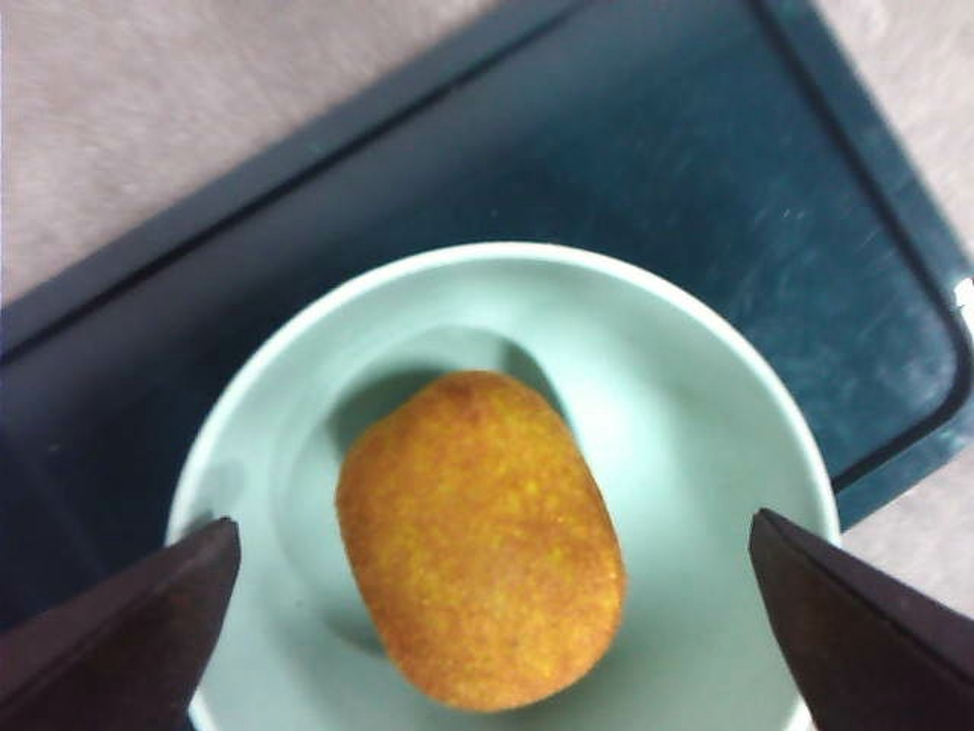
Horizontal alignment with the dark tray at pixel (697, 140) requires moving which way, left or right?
Right
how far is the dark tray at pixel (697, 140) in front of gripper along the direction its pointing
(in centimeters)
Roughly 9 cm
